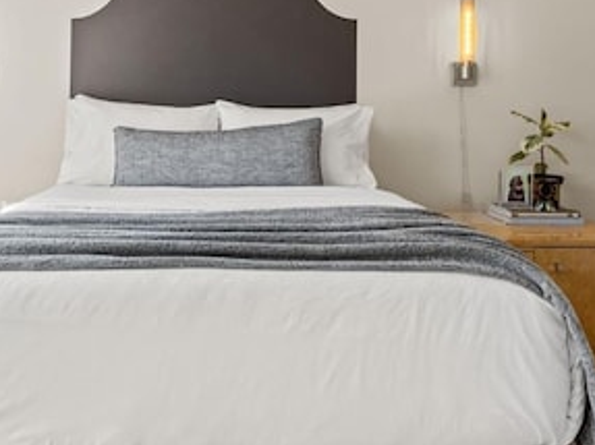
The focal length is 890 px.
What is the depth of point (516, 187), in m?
4.02
